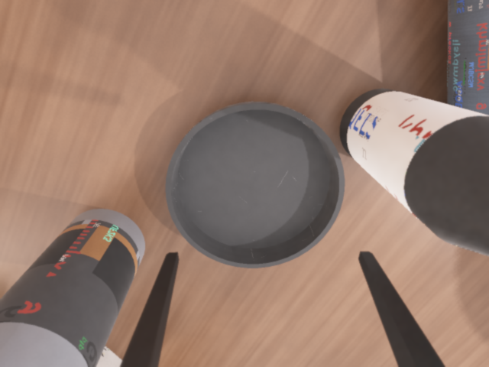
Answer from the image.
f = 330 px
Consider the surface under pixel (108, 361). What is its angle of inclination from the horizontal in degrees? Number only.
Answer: 90
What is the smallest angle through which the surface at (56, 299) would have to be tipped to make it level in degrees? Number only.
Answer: 90
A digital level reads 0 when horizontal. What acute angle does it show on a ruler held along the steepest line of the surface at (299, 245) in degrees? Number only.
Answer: 86
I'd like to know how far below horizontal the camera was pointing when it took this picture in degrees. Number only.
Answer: 67
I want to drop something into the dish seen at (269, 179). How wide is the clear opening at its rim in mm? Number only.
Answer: 99
